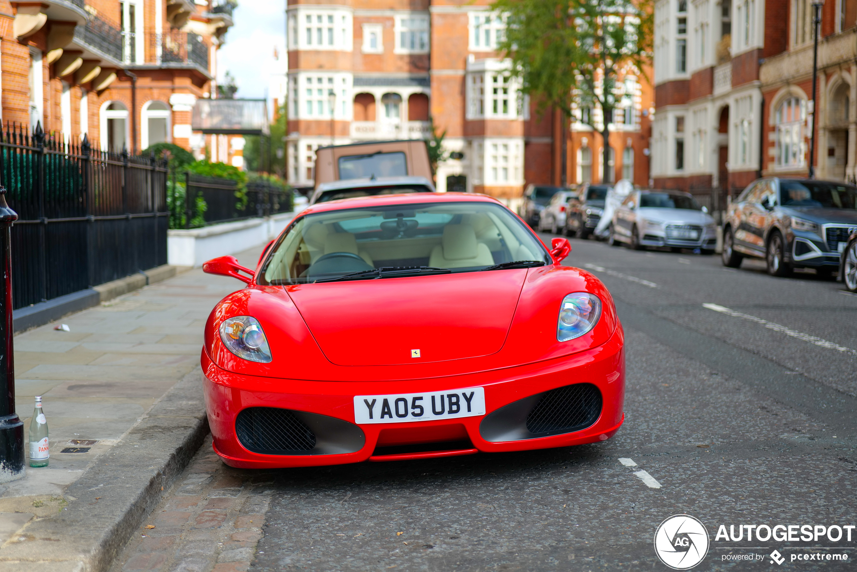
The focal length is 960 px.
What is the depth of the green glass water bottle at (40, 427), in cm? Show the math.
Edge pixels: (39, 396), (39, 467)
Physical span: about 31.6 cm
Apparent span = 467 - 396 = 71 px
Distance = focal length * physical span / apparent span = 960 * 31.6 / 71 = 427.3 cm
